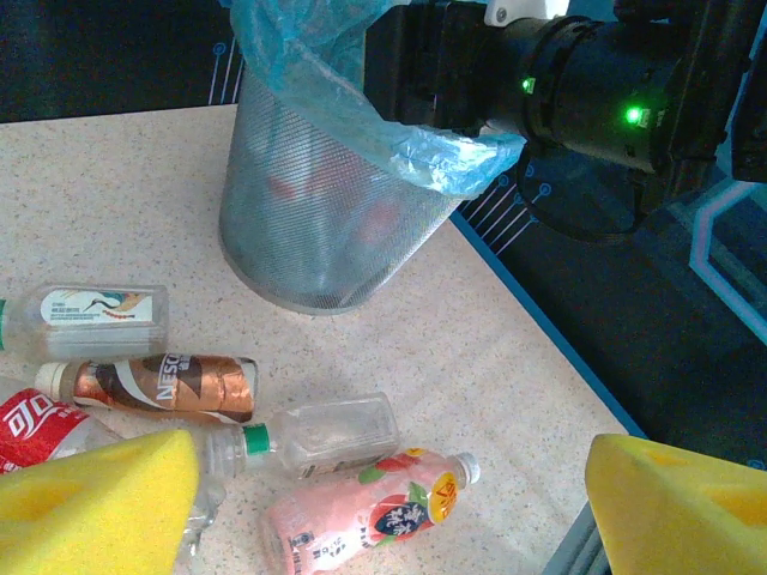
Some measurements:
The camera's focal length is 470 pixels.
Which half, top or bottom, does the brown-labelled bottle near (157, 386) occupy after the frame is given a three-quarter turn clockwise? bottom
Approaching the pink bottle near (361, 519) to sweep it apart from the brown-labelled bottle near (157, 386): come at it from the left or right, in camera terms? left
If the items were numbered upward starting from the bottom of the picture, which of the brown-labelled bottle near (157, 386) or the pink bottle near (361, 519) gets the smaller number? the pink bottle
